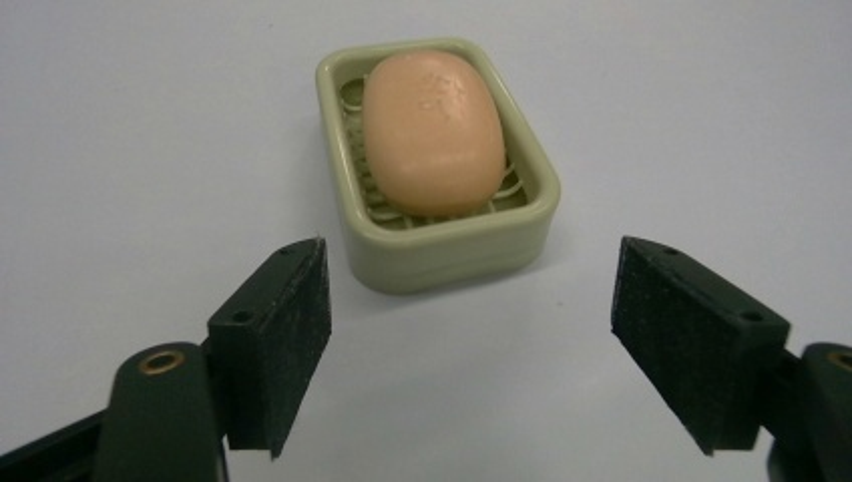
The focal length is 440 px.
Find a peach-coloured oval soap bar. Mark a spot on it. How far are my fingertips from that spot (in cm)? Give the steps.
Where the fingertips would meet: pixel (465, 266), depth ≈ 11.2 cm
Peach-coloured oval soap bar: pixel (433, 133), depth ≈ 16.2 cm
Forward = object depth - fingertip depth = 16.2 - 11.2 = 5.0 cm
Right of the fingertips ≈ -0.7 cm
Down from the fingertips ≈ -4.6 cm
Total distance = sqrt(forward^2 + right^2 + down^2) = sqrt(5.0^2 + (-0.7)^2 + (-4.6)^2) = 6.8 cm
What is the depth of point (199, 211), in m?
0.19
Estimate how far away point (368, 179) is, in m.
0.18
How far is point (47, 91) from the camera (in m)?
0.23
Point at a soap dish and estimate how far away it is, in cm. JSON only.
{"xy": [412, 254], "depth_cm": 15.3}
